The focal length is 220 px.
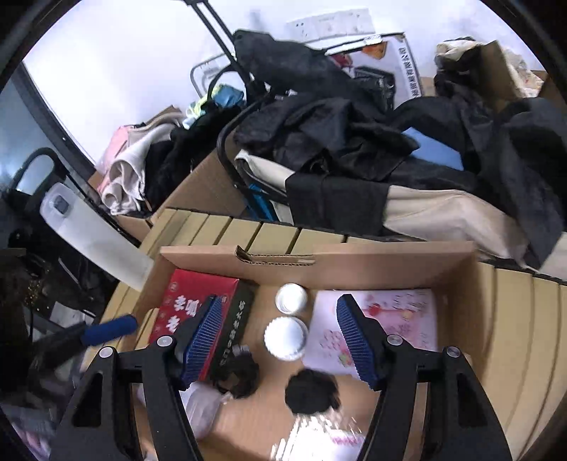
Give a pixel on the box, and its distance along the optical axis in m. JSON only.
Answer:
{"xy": [354, 262], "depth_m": 0.149}

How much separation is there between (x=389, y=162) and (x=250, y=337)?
0.305m

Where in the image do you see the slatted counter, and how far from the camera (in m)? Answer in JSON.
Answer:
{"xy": [248, 230], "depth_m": 0.293}

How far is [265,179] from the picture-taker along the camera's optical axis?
1.227 ft

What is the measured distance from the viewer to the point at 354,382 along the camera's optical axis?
0.463 feet

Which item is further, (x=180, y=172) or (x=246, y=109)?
(x=180, y=172)

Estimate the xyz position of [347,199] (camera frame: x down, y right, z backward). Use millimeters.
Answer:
(-52, 86, -263)

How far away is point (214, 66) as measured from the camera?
0.597 m

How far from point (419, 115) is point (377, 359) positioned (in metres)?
0.430

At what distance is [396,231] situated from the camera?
24.2 centimetres

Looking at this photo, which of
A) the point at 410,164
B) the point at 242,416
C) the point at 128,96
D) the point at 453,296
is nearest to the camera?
the point at 453,296

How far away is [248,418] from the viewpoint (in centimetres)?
15.1

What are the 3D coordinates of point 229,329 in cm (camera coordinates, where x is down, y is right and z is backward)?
(8.2, -4.6, -18.6)

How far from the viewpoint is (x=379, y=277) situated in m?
0.154

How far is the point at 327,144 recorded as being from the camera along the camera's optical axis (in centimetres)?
25.3

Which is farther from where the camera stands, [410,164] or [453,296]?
[410,164]

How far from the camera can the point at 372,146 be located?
10.62 inches

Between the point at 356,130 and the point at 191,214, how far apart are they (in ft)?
1.017

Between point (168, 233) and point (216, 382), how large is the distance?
303mm
